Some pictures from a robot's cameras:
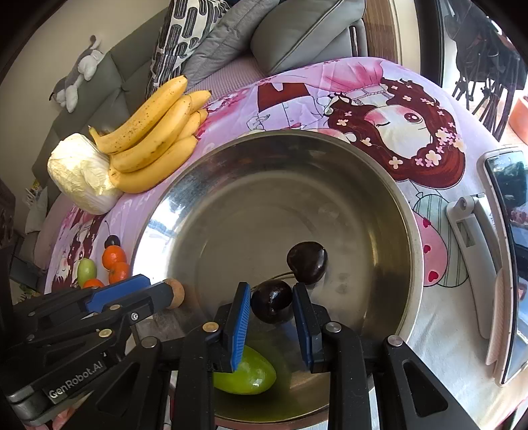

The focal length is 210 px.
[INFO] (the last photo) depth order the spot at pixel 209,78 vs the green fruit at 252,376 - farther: the spot at pixel 209,78
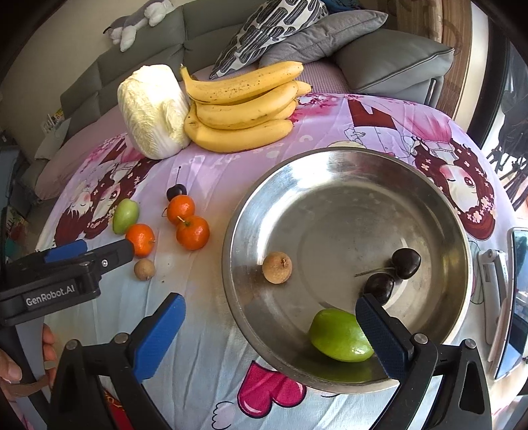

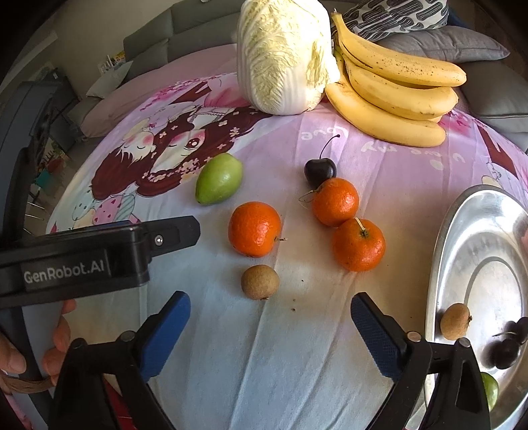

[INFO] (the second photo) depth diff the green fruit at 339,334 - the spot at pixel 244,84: -13.2 centimeters
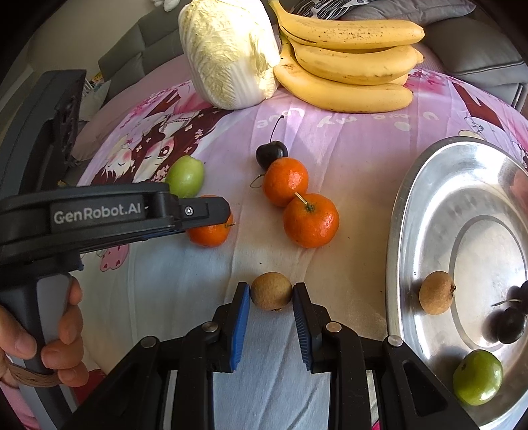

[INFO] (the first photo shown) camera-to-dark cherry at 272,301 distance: 11.2 centimeters
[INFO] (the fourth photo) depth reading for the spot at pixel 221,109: 26.9 centimeters
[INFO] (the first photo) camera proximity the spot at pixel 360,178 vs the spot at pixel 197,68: the spot at pixel 360,178
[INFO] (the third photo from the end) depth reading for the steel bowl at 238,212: 18.9 centimeters
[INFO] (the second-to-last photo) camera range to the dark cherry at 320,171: 16.3 centimeters
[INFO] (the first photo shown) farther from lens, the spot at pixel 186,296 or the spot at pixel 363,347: the spot at pixel 186,296
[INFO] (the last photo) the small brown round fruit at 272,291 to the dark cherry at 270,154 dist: 10.9 centimeters
